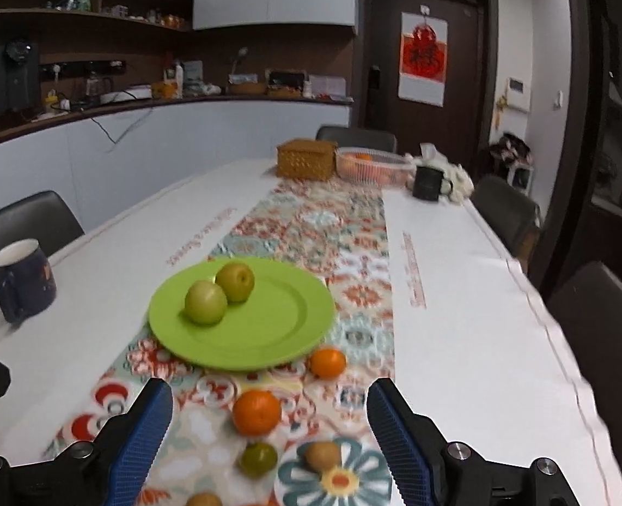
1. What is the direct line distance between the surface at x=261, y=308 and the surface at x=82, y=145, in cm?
111.2 cm
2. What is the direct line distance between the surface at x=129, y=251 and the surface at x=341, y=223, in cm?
41.6 cm
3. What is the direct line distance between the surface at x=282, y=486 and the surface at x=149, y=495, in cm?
10.3 cm
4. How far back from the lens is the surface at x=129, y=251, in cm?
51.9 cm
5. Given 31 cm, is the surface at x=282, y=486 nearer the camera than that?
yes
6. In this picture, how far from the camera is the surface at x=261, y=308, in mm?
400 mm
